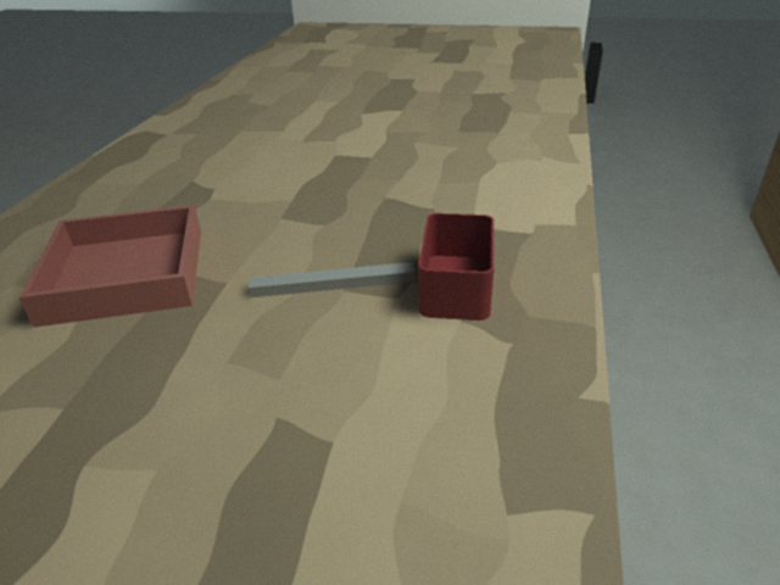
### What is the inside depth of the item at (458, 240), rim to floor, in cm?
4

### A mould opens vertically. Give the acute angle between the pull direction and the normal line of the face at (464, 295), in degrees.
90

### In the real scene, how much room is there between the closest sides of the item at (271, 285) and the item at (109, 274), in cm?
4

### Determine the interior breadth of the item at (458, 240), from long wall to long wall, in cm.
5

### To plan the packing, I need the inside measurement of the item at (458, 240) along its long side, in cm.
8

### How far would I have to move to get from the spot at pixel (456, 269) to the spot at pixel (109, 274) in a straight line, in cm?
27

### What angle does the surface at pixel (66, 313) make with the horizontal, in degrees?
90

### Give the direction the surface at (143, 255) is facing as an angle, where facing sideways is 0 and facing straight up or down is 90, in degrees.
90

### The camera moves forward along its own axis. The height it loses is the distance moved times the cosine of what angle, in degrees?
54

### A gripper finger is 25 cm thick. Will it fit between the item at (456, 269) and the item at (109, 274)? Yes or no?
No

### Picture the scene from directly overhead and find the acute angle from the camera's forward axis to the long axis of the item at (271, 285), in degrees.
84

